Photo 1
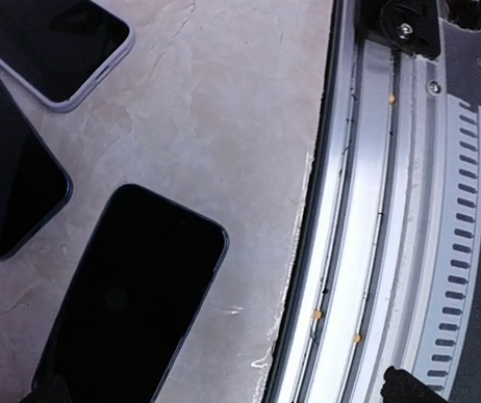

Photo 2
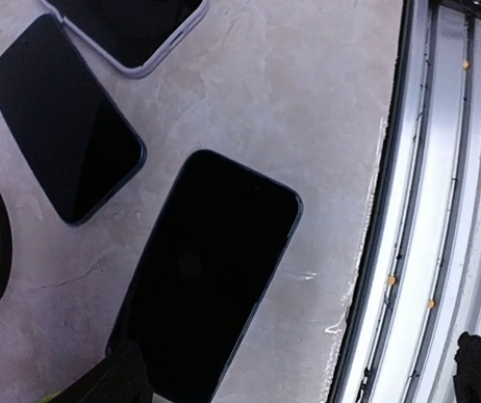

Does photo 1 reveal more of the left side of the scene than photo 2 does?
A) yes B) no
B)

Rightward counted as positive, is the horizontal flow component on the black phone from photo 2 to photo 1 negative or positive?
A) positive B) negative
B)

